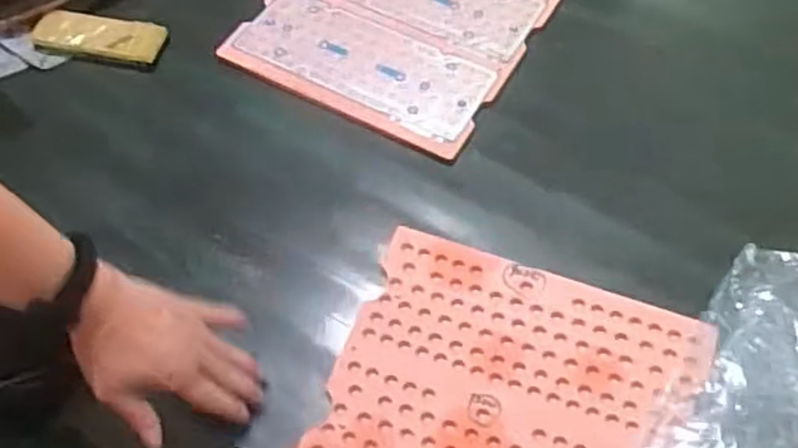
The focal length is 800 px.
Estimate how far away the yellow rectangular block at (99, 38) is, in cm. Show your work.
Endpoints: (32, 28), (164, 47)
Real size ~ 14.6 cm
Size in the image = sqrt((164 - 32)**2 + (47 - 28)**2) = 133 px
Distance = focal length * real size / size in the image = 800 * 14.6 / 133 = 87.8 cm
